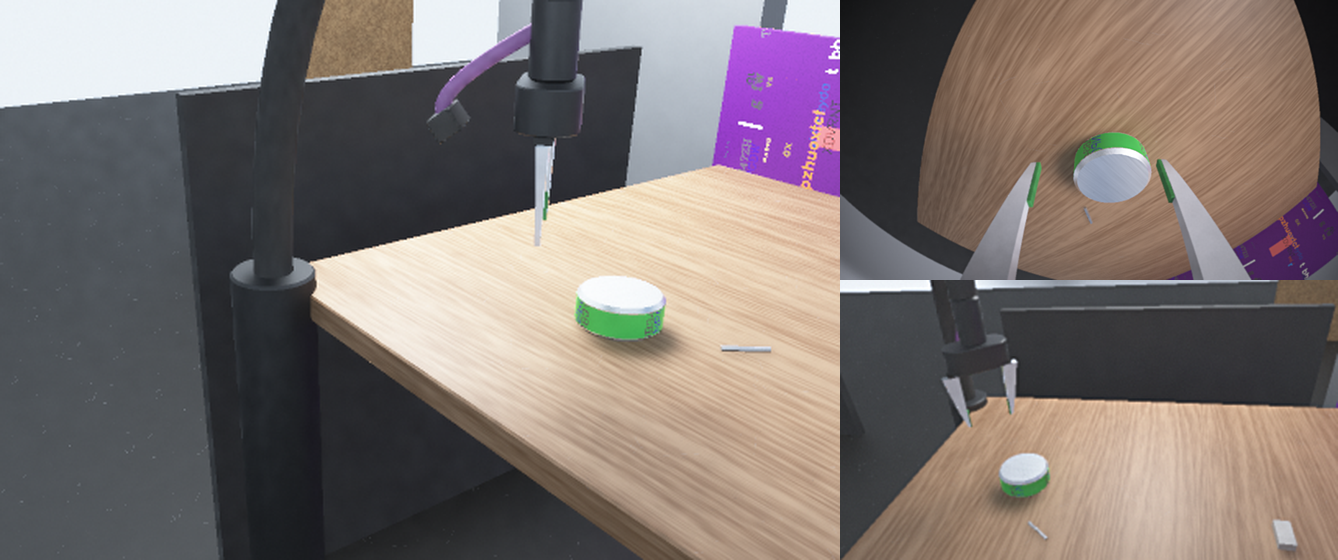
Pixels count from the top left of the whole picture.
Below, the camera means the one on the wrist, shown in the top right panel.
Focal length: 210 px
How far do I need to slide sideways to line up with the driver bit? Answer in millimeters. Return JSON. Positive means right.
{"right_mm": -7}
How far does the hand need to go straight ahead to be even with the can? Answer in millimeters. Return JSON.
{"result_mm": 60}
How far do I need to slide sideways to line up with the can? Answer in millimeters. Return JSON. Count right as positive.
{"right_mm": 17}
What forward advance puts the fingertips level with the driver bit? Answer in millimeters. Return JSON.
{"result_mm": 92}
